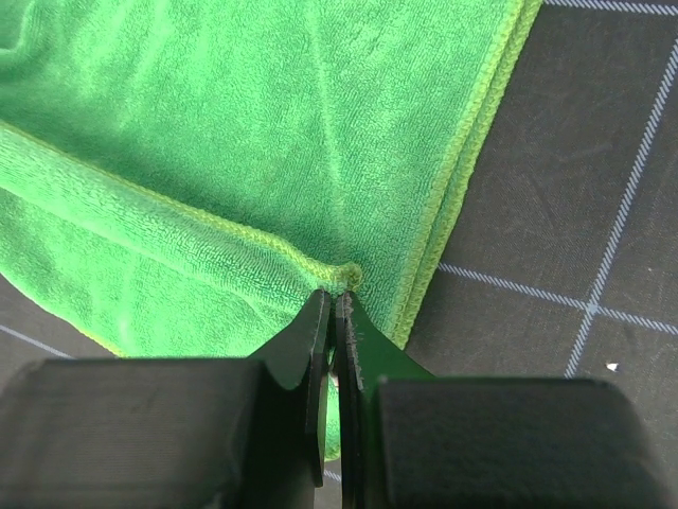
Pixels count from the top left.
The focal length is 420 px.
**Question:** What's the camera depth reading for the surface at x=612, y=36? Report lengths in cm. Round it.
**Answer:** Approx. 15 cm

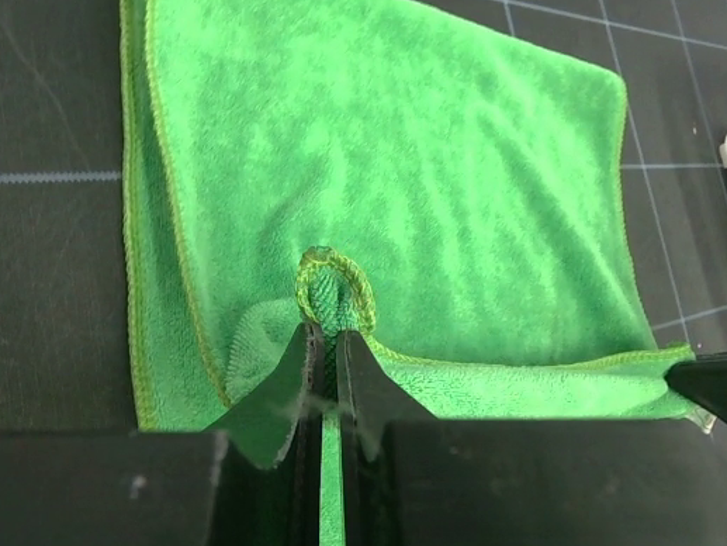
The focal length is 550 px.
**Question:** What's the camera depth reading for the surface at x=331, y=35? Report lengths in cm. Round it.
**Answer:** Approx. 26 cm

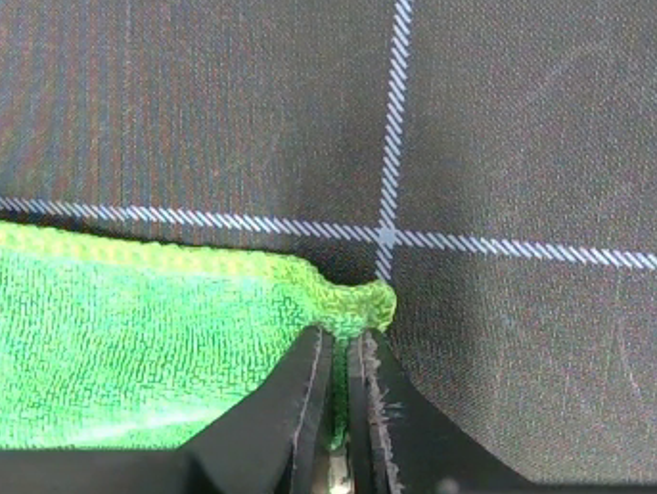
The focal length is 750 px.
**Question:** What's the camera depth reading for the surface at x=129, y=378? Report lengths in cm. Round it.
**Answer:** Approx. 15 cm

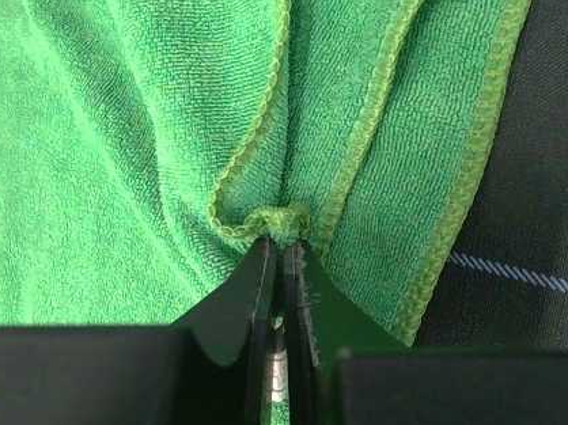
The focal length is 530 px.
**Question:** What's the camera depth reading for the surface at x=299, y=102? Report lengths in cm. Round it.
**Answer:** Approx. 15 cm

